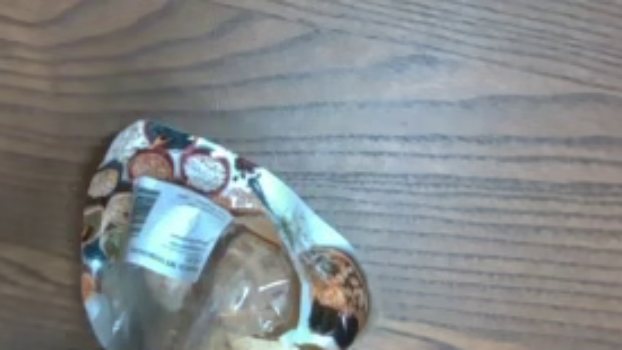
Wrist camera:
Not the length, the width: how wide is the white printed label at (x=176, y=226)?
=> Looks like 33 mm.
